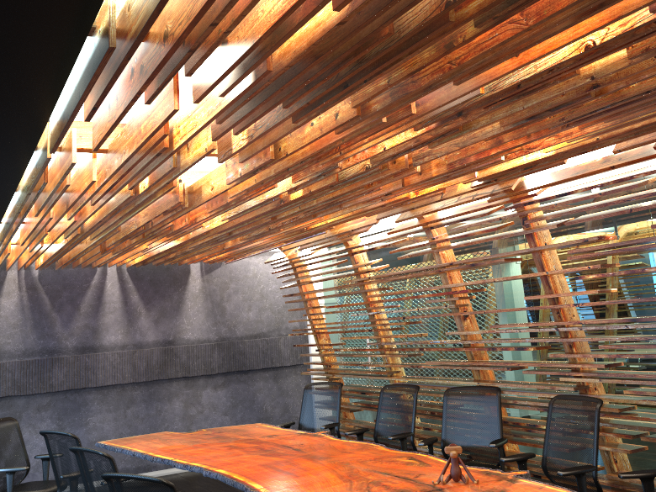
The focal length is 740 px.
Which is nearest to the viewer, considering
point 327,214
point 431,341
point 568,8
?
point 568,8

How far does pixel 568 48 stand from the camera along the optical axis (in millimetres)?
3000

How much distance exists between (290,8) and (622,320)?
13.3ft

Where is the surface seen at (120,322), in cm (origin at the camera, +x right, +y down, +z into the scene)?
(-296, 107, 1078)

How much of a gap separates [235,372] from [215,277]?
1.45 metres

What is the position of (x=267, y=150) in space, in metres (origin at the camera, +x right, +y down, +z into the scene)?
(-0.37, -0.59, 4.50)

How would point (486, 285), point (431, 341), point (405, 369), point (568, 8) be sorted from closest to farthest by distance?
1. point (568, 8)
2. point (431, 341)
3. point (486, 285)
4. point (405, 369)

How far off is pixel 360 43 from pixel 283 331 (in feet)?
31.2

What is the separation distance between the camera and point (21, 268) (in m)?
9.93

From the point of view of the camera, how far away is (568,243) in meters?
5.65

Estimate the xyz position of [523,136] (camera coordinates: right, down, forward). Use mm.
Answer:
(1181, -658, 4395)

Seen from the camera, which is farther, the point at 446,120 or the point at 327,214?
the point at 327,214

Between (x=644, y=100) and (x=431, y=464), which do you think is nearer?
(x=644, y=100)

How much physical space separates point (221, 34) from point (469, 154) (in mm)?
2658

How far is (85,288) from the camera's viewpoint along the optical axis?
10.6 meters

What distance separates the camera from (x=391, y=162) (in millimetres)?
5290

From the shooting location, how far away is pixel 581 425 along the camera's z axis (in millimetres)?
5548

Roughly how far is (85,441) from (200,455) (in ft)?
13.2

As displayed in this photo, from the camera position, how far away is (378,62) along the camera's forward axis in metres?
2.91

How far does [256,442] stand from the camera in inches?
296

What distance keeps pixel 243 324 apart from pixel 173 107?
8.52 m

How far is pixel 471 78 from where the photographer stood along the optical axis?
10.5 ft
